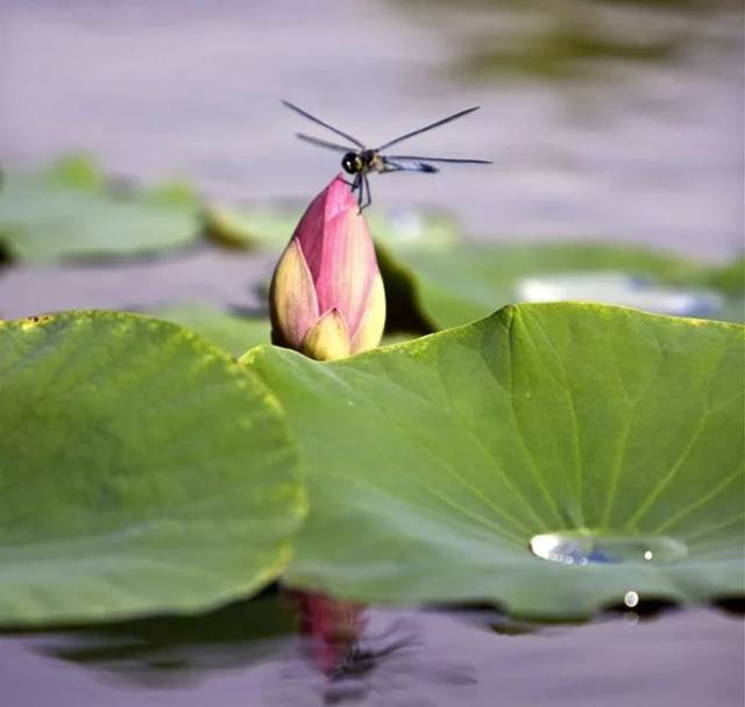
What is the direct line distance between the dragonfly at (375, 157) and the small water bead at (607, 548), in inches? ~7.7 inches
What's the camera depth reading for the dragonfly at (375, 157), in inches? ~35.9 inches
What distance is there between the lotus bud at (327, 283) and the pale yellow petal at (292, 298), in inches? ~0.6 inches
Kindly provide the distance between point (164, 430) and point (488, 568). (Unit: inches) ~4.6 inches
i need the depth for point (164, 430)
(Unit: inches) ~31.0 inches
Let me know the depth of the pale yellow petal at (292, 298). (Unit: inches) ~34.0 inches
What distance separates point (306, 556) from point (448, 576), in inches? ~1.8 inches
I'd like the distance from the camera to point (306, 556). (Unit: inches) ~30.0 inches
